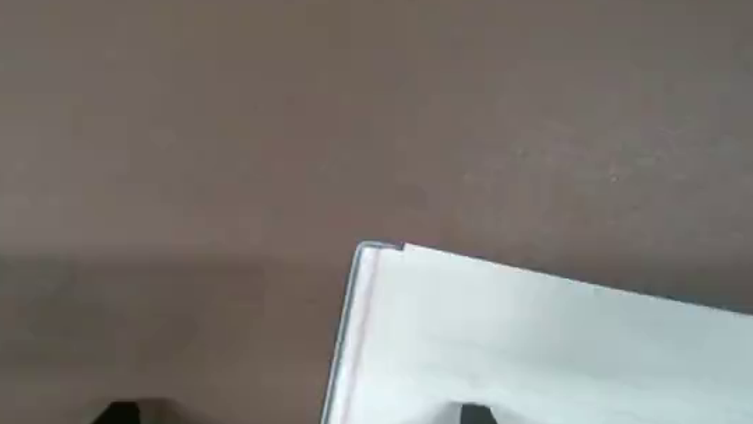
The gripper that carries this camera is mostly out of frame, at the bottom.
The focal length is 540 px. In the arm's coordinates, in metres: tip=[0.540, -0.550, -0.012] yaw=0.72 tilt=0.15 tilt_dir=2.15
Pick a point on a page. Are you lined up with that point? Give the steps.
Page: at (633, 395)
Where the gripper would land: (302, 411)
Offset right in the image ≈ 0.086 m
Offset up in the image ≈ 0.010 m
Image right, in the arm's axes = (cos(yaw), sin(yaw)) = (cos(0.72), sin(0.72)) = (0.752, 0.659)
Image up, in the arm's axes = (-sin(yaw), cos(yaw)) = (-0.659, 0.752)
Move = offset right * image right + offset up * image up = 0.086 * (0.752, 0.659) + 0.010 * (-0.659, 0.752) = (0.058, 0.064) m
Target = tip + move = (0.540, -0.550) + (0.058, 0.064) = (0.598, -0.486) m
Distance to move = sqrt(0.058^2 + 0.064^2) = 0.086 m
Lined up (within 0.02 m)? 0.086 >= 0.02, so no
